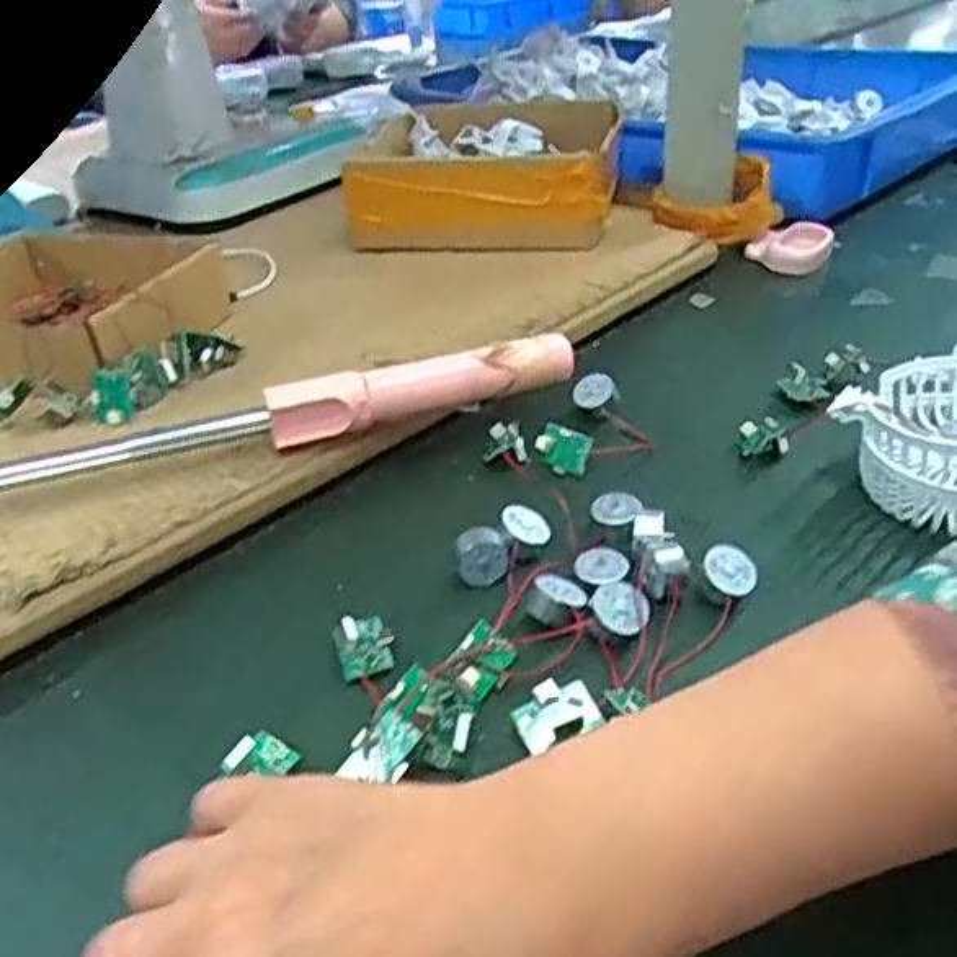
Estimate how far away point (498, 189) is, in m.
0.734
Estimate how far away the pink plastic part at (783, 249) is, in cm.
73.2
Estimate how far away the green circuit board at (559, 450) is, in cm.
51.4
